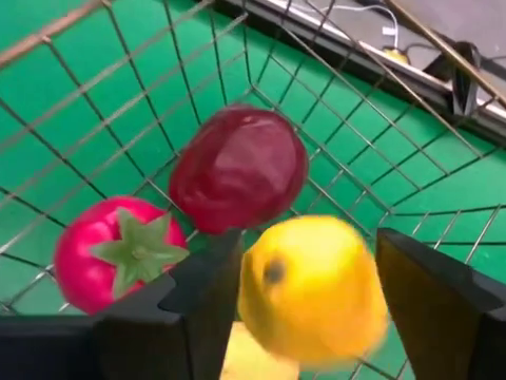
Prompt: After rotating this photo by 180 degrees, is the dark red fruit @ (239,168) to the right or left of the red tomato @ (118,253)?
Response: left

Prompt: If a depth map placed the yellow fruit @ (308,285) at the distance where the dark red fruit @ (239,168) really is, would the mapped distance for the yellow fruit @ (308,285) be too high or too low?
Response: too high

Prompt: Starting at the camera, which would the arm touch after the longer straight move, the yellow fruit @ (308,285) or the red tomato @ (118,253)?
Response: the red tomato

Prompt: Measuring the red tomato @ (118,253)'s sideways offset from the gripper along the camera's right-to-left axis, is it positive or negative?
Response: positive

